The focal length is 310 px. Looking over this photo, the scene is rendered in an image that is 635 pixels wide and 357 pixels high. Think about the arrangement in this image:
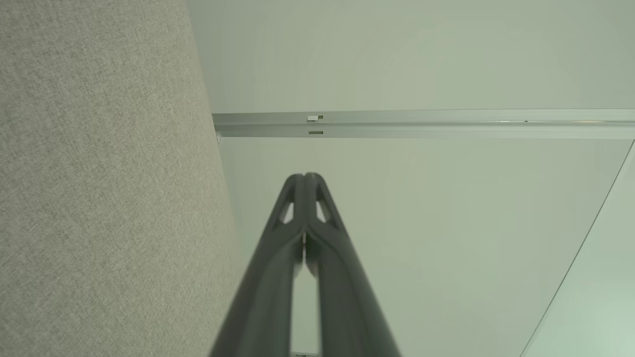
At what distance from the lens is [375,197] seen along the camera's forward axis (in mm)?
817

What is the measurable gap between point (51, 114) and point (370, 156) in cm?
66.7

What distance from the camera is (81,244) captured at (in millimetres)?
160

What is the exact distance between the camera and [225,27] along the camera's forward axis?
58.8 centimetres

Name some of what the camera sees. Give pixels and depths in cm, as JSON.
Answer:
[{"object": "pale wall", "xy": [459, 43], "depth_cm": 61.5}]

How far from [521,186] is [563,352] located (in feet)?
2.589

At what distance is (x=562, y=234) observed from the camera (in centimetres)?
87.2

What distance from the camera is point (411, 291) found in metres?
1.005

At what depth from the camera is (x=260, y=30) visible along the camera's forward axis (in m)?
0.592

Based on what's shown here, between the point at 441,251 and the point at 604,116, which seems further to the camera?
the point at 441,251

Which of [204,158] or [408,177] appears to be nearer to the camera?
[204,158]

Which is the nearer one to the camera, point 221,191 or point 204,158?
point 204,158

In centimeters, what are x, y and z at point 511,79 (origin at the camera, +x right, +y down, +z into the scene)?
(39.5, -20.4, 65.3)

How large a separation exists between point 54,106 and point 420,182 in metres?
0.756

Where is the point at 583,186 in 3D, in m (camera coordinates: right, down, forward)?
(0.648, 0.020, 0.790)

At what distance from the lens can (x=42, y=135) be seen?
0.135m

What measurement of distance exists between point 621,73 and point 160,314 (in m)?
0.906

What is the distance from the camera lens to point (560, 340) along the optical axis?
3.650 feet
